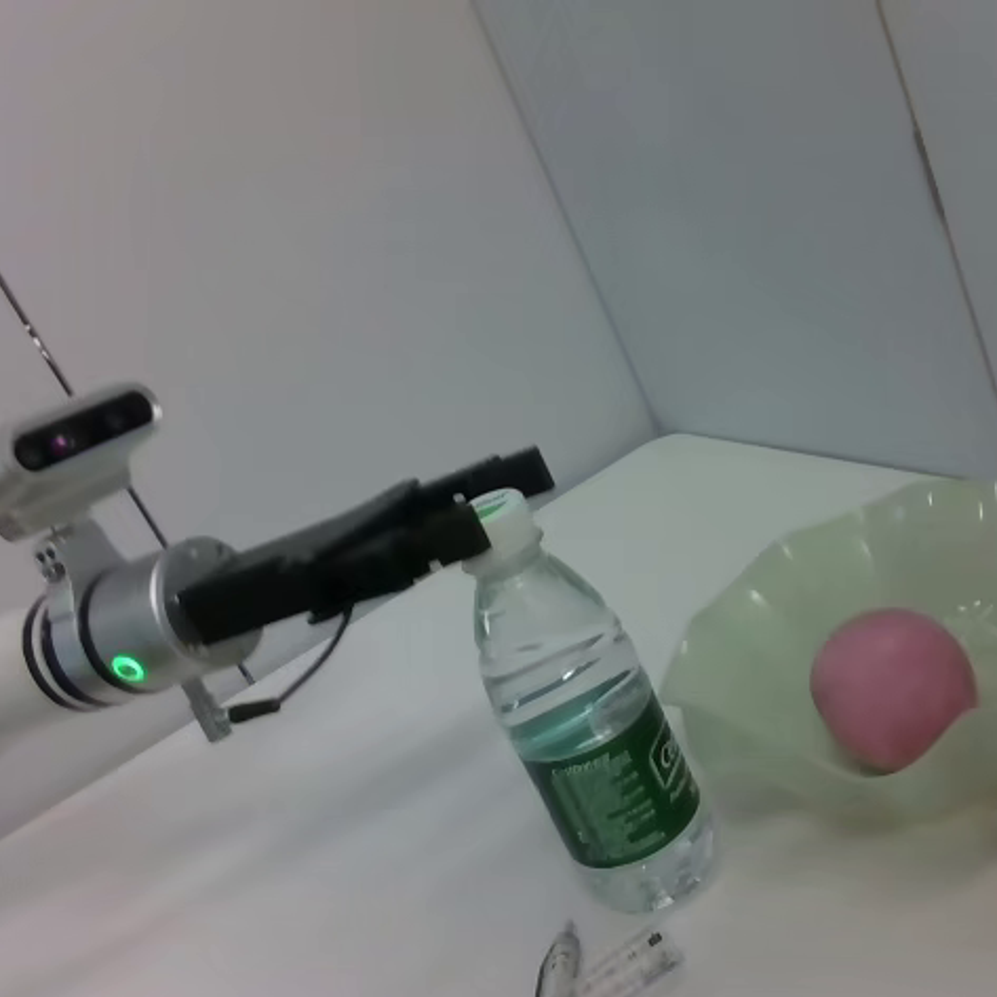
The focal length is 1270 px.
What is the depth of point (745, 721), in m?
0.56
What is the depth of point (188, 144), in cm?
84.4
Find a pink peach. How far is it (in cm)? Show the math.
Location: (890, 686)
Edge pixels: (833, 735), (946, 631)
Span in pixels = √((946 - 833)² + (735 - 631)²) = 154 px
Physical span ≈ 6.2 cm
Depth = focal length × physical span / span in pixels = 1270 × 6.2 / 154 = 51.1 cm
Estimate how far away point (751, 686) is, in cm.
58.1
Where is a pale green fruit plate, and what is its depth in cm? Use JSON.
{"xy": [759, 633], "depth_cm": 60.0}
